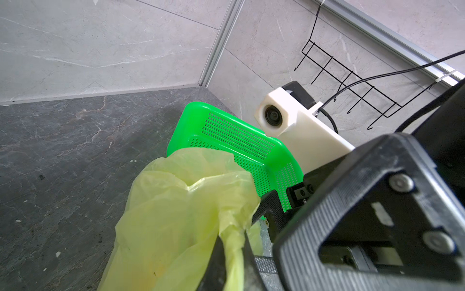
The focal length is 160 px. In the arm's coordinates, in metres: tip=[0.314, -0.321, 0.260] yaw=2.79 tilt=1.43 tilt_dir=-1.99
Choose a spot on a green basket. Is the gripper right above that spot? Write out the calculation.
Green basket: at (207, 127)
Where the gripper would land: below the picture
Offset right in the picture: about 0.010 m
Offset up in the picture: about 0.381 m
Picture right, in the arm's axes = (cos(yaw), sin(yaw)) = (cos(2.79), sin(2.79)) = (-0.939, 0.344)
Picture up, in the arm's axes = (-sin(yaw), cos(yaw)) = (-0.344, -0.939)
Move = offset right * picture right + offset up * picture up = 0.010 * (-0.939, 0.344) + 0.381 * (-0.344, -0.939) = (-0.140, -0.354) m
Goal = tip + move = (0.314, -0.321) + (-0.140, -0.354) = (0.174, -0.675) m
Length of the move = sqrt((-0.140)^2 + (-0.354)^2) = 0.381 m
Lined up (within 0.02 m)? 0.381 >= 0.02, so no
